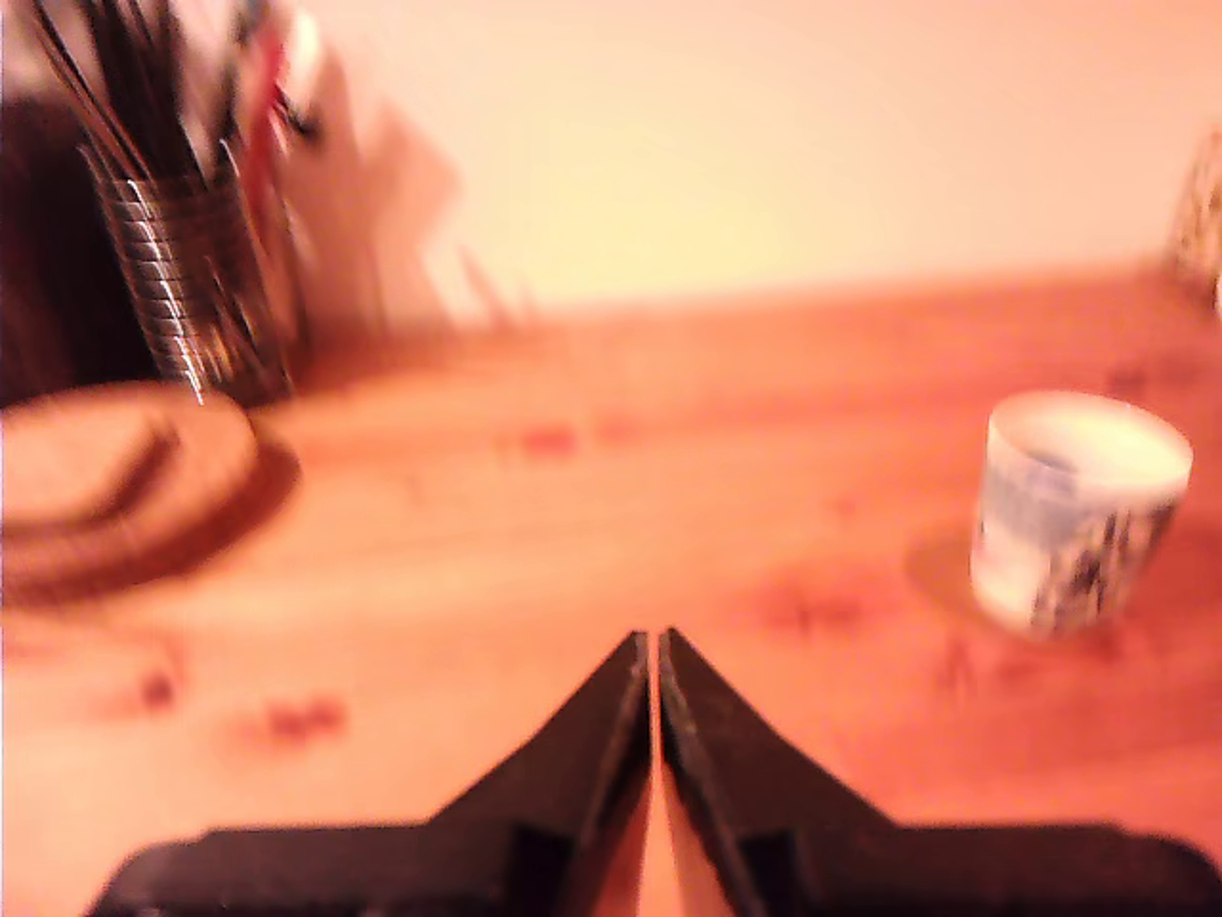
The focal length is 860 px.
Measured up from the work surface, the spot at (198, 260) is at 13 cm.
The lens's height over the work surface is 30 cm.
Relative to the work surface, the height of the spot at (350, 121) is 18 cm.
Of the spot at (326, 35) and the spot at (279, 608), the spot at (279, 608) is lower.
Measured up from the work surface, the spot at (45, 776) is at 0 cm.
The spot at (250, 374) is 5 cm above the work surface.
